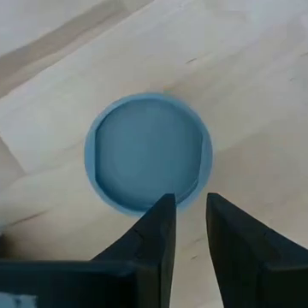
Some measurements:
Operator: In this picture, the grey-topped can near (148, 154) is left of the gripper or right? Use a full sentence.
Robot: To bring the tool in line with the grey-topped can near (148, 154), nudge it left.
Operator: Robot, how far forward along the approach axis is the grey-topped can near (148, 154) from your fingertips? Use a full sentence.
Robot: To be level with the grey-topped can near (148, 154), the gripper must still advance 0.043 m.
